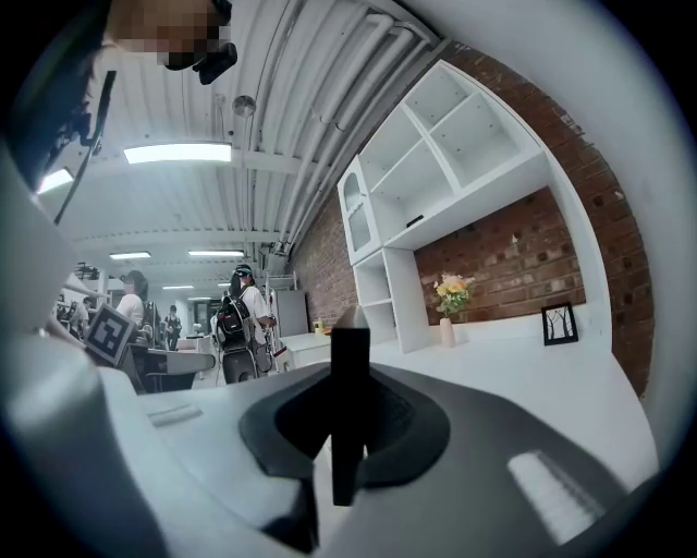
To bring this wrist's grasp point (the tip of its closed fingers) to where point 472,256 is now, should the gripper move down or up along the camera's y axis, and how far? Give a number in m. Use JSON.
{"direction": "up", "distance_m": 0.154}

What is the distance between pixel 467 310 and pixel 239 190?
2944 mm

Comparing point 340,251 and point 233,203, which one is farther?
point 233,203

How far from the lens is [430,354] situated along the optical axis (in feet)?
1.92

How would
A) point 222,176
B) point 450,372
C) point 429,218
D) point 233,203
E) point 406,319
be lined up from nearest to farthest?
point 450,372, point 429,218, point 406,319, point 222,176, point 233,203

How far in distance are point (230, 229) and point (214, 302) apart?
2.68 metres

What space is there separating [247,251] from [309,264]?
2.11m

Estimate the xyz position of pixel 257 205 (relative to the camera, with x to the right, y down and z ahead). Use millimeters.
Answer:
(-1532, -1221, 2425)

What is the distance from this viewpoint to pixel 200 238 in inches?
102.77

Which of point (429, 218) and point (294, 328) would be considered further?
point (294, 328)

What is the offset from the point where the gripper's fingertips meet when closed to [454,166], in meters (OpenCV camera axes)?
(0.402, -0.470, 0.372)

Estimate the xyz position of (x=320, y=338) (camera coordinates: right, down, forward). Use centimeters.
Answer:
(-31.2, 67.5, 175.6)

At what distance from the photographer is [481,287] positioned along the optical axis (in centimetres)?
63.0

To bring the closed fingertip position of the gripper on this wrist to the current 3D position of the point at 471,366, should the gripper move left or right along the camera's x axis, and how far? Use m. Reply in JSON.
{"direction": "right", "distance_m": 0.371}

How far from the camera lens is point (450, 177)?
0.45 m

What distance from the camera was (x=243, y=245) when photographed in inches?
133.67

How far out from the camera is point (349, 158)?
1.57 meters

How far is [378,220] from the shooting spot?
79.3cm

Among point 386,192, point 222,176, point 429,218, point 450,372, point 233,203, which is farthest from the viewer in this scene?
point 233,203

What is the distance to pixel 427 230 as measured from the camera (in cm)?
64.0

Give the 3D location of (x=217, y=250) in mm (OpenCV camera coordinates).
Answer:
(-2709, -575, 2834)

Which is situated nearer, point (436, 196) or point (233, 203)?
point (436, 196)

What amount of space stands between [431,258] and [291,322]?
7.929 feet

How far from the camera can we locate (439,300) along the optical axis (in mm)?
826

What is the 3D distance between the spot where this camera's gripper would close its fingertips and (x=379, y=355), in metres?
0.69

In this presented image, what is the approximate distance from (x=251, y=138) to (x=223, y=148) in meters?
0.43

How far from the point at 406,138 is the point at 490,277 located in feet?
2.84
